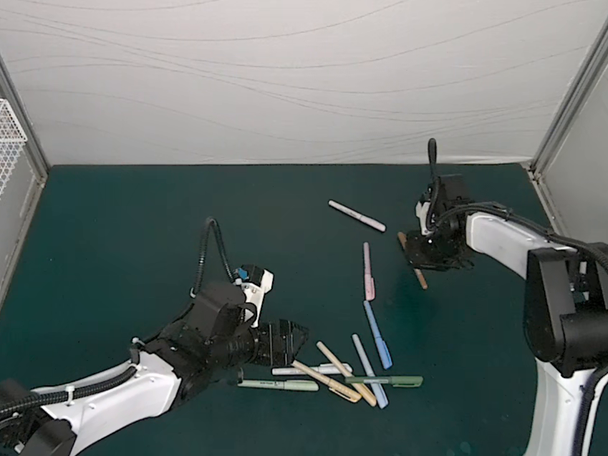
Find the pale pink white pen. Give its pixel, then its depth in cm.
(355, 215), 115.3 cm
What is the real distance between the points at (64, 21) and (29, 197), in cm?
44.0
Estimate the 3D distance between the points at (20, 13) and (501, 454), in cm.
113.1
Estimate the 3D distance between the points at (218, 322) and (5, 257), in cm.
67.4
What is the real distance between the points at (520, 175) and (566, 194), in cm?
10.6
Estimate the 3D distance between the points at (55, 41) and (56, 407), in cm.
77.0
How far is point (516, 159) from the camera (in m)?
1.284
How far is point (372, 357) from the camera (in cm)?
93.4
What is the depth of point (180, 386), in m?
0.625
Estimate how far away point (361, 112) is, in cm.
116.6
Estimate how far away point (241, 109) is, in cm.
113.7
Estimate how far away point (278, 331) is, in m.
0.774
